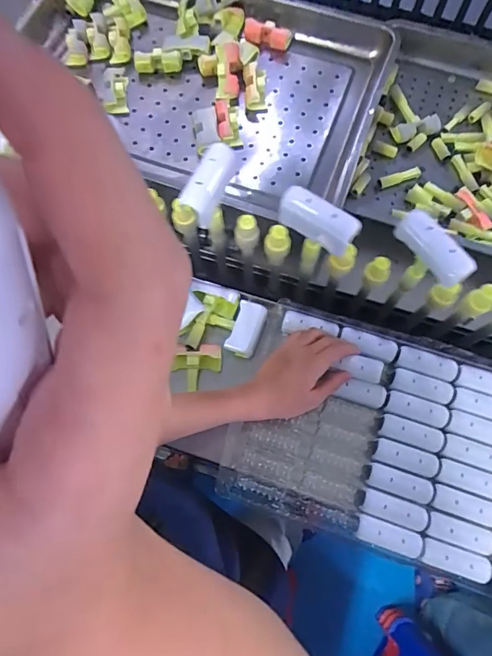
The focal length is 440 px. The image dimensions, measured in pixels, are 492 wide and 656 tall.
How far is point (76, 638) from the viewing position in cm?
12.1

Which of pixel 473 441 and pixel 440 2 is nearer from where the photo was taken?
pixel 473 441

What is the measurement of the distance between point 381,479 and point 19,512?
21.22 inches

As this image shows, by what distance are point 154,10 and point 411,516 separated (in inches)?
32.86

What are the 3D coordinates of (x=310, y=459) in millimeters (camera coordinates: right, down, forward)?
(83, 171, 571)

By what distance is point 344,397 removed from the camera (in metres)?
0.58

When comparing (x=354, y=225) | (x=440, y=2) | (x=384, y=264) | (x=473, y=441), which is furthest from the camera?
(x=440, y=2)

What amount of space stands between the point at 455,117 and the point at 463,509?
2.069 ft

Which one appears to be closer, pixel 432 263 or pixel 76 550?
pixel 76 550

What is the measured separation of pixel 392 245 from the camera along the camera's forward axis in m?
0.66

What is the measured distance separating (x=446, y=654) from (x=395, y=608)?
164mm

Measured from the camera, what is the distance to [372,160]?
2.395 ft

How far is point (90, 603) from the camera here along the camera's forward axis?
0.384 ft

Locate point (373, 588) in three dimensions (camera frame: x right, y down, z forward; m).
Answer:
(0.363, 0.742, 1.259)

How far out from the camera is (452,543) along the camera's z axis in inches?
20.68

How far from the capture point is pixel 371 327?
0.60m

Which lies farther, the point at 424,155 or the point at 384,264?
the point at 424,155

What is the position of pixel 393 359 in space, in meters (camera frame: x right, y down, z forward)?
(0.202, 0.043, 0.602)

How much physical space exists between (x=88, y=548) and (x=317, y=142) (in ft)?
2.25

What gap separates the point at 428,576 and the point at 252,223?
125.7 cm

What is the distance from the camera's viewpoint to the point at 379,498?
54.6 centimetres

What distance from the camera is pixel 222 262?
0.68 m

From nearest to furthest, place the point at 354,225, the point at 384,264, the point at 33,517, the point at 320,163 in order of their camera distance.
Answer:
the point at 33,517
the point at 354,225
the point at 384,264
the point at 320,163
